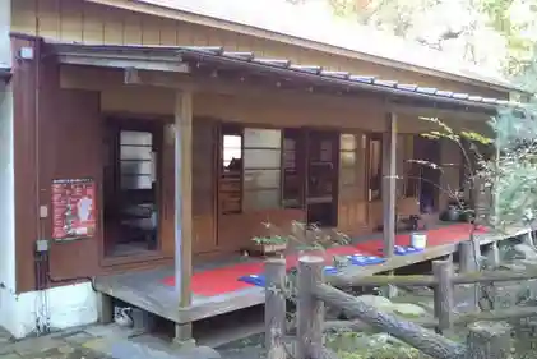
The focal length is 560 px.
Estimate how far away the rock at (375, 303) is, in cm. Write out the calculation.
Opposite edges: (357, 296), (393, 310)
True size: about 40.0 cm
Apparent size = sqrt((393 - 357)^2 + (310 - 296)^2) = 39 px
Depth = focal length * true size / apparent size = 560 * 40.0 / 39 = 574.4 cm
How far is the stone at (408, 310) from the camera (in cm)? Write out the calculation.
Opposite edges: (391, 309), (426, 311)
True size: about 36.1 cm
Apparent size = sqrt((426 - 391)^2 + (311 - 309)^2) = 35 px
Depth = focal length * true size / apparent size = 560 * 36.1 / 35 = 577.6 cm
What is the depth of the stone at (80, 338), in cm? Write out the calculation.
Opposite edges: (63, 338), (94, 337)
True size: about 32.3 cm
Apparent size = sqrt((94 - 63)^2 + (338 - 337)^2) = 31 px
Depth = focal length * true size / apparent size = 560 * 32.3 / 31 = 583.5 cm
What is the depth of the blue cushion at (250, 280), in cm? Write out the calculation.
Opposite edges: (238, 278), (265, 280)
True size: about 31.9 cm
Apparent size = sqrt((265 - 238)^2 + (280 - 278)^2) = 27 px
Depth = focal length * true size / apparent size = 560 * 31.9 / 27 = 661.6 cm
